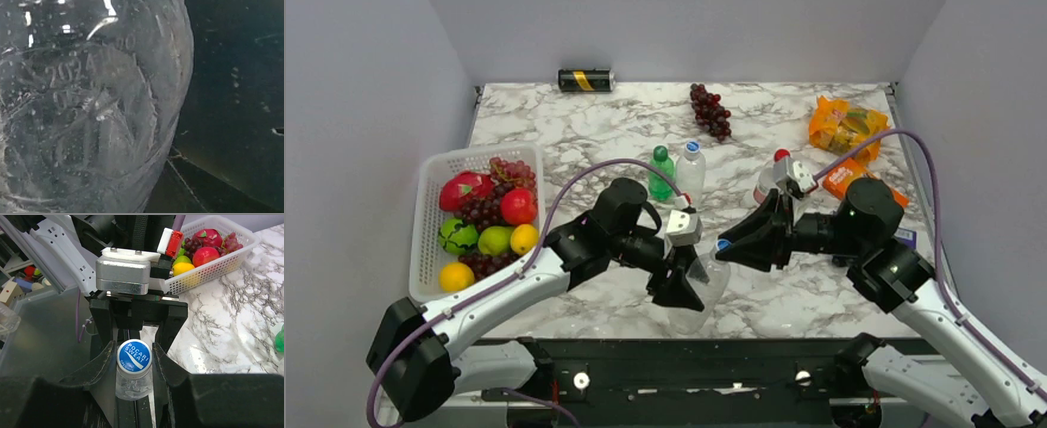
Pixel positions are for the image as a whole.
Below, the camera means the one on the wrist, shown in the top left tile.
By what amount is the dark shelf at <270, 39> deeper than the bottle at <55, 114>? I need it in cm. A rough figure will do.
~46 centimeters
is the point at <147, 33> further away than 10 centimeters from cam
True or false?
false
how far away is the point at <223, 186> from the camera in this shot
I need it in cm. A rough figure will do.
~10 centimeters
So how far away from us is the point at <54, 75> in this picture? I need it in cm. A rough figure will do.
~7 centimeters
